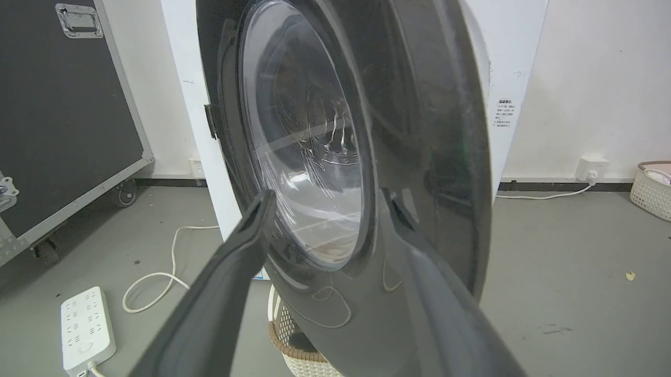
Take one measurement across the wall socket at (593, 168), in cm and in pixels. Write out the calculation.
Physical span ≈ 10.1 cm
Opposite edges: (577, 168), (605, 169)
Span in pixels = √((605 - 577)² + (169 - 168)²) = 28 px
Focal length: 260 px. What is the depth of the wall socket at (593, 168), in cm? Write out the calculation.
Distance = focal length × physical span / span in pixels = 260 × 10.1 / 28 = 93.8 cm
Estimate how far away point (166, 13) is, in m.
0.41
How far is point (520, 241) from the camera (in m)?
0.82
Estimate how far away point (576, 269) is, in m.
0.71
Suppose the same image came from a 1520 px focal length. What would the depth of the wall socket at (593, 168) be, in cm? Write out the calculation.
Distance = focal length × physical span / span in pixels = 1520 × 10.1 / 28 = 548.3 cm
